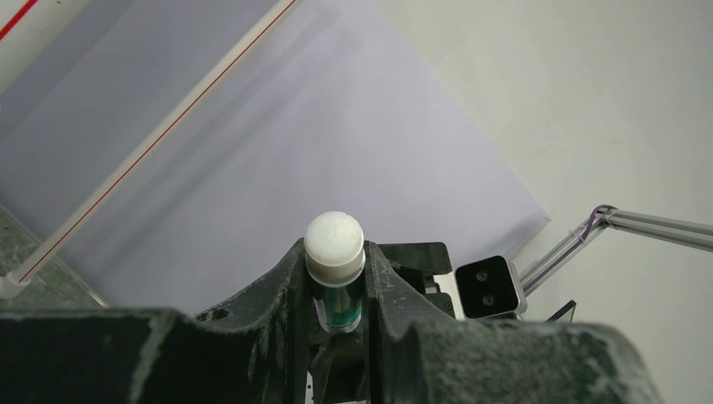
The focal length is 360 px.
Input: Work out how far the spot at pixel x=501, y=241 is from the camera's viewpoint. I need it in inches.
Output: 35.1 inches
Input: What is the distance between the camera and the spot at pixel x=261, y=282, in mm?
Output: 98 millimeters
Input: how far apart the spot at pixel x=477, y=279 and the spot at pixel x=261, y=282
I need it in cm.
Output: 21.5 centimeters
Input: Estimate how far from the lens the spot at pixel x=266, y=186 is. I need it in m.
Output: 0.818 meters
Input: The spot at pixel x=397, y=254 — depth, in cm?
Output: 23.0 centimeters
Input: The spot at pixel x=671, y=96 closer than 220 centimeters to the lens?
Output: yes
